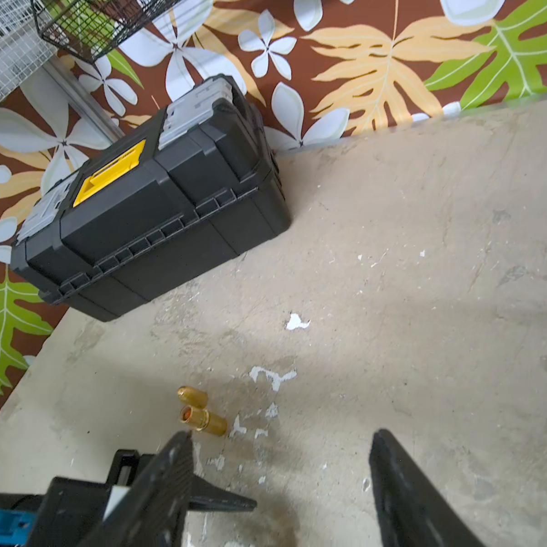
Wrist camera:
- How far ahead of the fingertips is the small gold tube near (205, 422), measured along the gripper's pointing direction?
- Roughly 15.7 centimeters ahead of the tips.
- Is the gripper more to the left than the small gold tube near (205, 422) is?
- no
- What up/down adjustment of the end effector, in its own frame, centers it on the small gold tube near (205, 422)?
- Shift 18.4 centimeters down.
